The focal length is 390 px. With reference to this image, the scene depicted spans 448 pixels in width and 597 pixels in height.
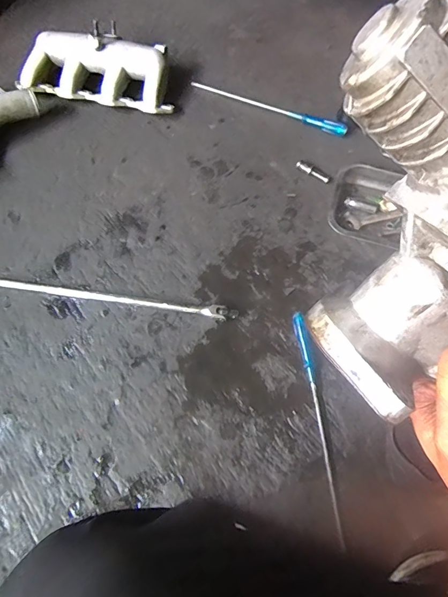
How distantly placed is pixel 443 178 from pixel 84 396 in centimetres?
68.5

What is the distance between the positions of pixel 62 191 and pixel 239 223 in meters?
0.41

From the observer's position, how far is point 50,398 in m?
0.71

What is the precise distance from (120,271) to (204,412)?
0.33 metres

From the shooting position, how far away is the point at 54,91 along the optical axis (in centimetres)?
94.0

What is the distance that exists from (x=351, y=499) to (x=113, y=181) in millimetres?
779

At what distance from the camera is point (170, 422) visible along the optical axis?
683mm

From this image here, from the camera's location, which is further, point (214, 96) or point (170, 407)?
point (214, 96)

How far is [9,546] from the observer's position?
619 millimetres

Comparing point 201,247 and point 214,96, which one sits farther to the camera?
point 214,96

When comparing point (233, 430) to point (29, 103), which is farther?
point (29, 103)

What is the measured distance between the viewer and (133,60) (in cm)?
91.2

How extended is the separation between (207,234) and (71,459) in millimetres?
487

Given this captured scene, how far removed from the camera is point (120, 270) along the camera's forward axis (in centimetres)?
79.2

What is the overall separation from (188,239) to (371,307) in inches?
25.59

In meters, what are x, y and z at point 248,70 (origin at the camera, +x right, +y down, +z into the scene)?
(0.062, -0.578, 0.993)

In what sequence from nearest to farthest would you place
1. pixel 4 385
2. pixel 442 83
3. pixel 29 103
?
pixel 442 83 → pixel 4 385 → pixel 29 103

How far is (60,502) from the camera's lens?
640 mm

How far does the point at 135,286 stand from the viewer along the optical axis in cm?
77.6

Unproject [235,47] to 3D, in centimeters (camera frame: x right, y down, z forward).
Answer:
(3.0, -65.1, 101.6)

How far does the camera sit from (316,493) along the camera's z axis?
2.083ft

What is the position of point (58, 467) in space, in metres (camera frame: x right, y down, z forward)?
(-0.281, 0.287, 0.665)

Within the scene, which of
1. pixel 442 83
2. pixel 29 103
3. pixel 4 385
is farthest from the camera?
pixel 29 103
